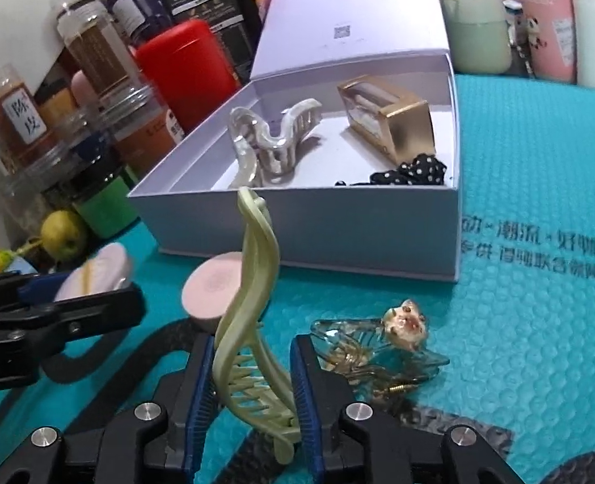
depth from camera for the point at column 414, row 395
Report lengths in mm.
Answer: 136
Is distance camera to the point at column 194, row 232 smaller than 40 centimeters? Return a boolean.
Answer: true
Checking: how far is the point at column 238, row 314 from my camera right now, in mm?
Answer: 103
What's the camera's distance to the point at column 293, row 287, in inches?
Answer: 8.0
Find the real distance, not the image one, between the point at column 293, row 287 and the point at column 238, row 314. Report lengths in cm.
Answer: 10.1
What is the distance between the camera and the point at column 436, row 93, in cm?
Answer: 30.6
